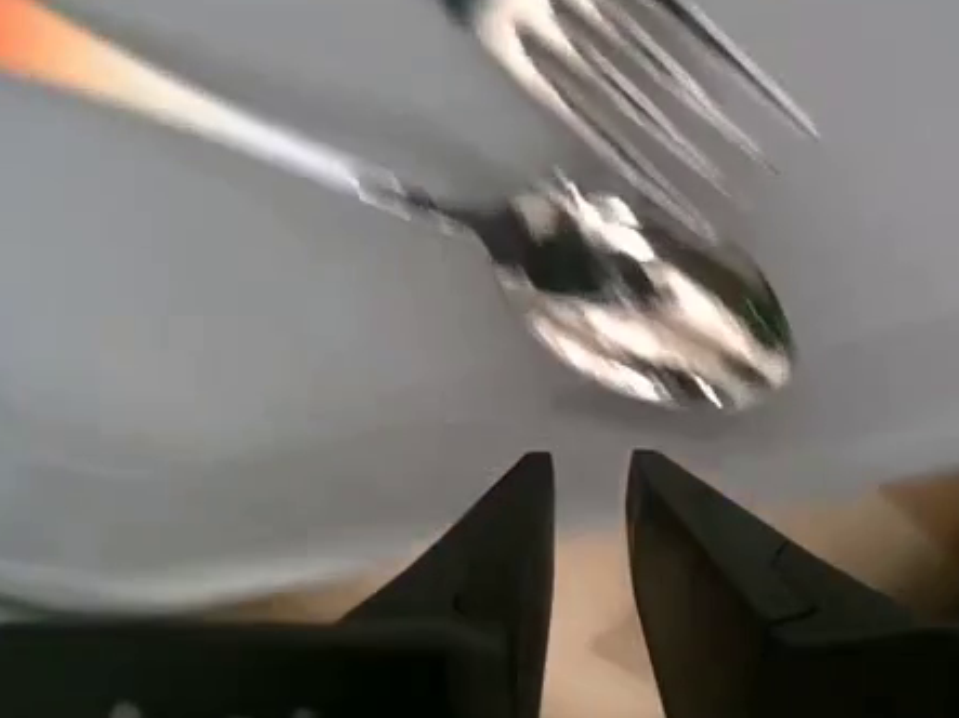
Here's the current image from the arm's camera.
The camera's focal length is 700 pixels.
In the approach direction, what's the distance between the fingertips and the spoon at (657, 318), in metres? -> 0.026 metres
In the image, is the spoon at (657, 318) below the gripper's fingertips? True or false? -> false
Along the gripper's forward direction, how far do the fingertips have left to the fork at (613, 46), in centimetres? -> 3.2 centimetres
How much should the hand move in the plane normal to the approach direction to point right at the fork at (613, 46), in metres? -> right by 0.004 metres; up by 0.065 metres
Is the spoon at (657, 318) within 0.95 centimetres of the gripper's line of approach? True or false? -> false
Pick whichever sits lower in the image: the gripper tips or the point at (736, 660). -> the point at (736, 660)
